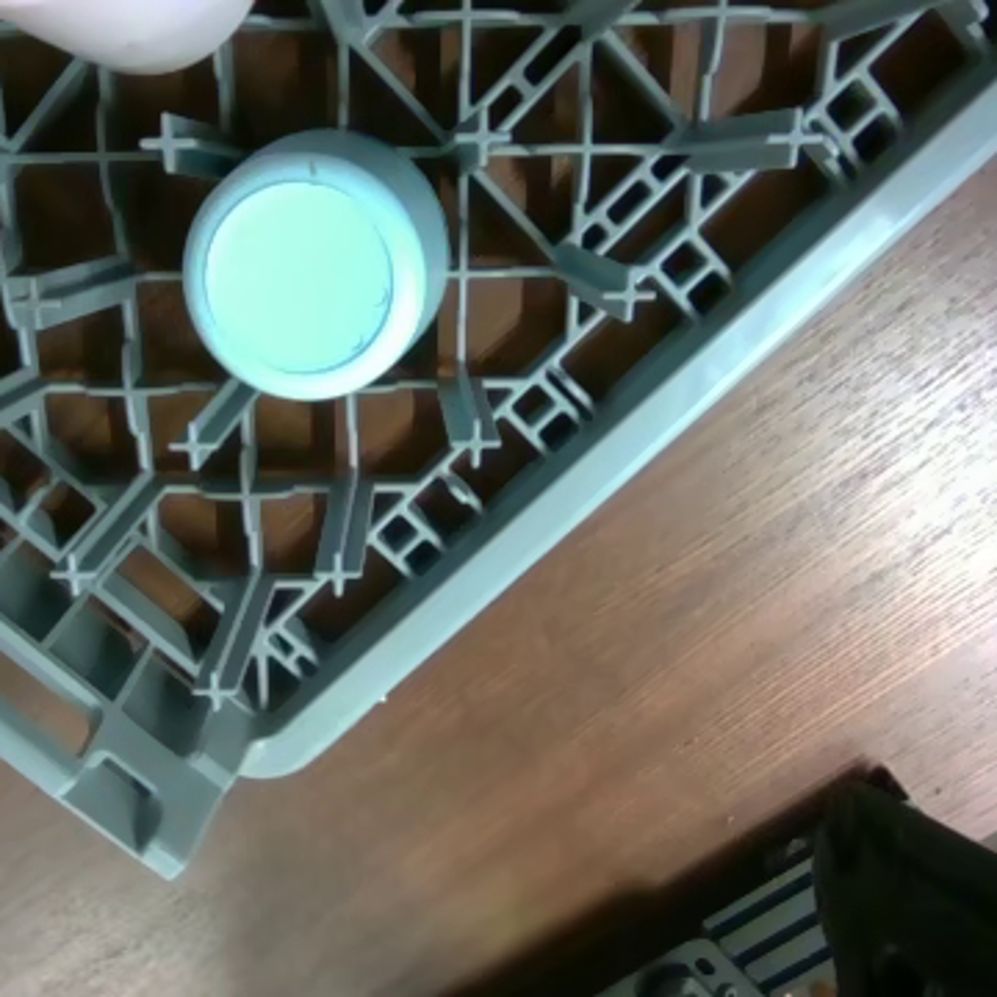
Give the distance from the end effector fingertips to the grey rack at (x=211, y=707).
10.3 inches
